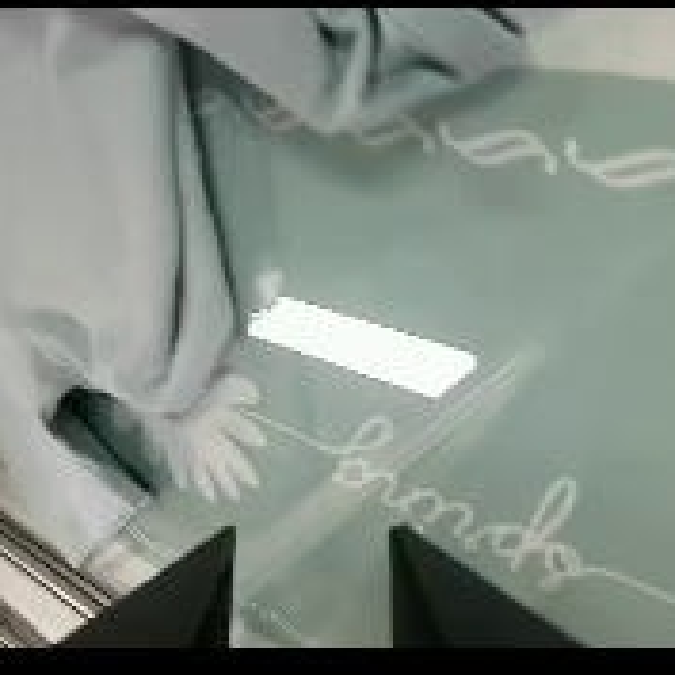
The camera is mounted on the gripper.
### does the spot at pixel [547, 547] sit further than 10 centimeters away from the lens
yes

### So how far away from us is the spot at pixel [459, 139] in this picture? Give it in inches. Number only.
8.7

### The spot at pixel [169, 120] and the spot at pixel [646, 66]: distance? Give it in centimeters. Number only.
15.6

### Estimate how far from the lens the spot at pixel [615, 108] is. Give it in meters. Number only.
0.192

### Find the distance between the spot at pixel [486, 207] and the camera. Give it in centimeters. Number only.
22.4

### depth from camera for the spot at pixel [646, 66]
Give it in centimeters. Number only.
18.4

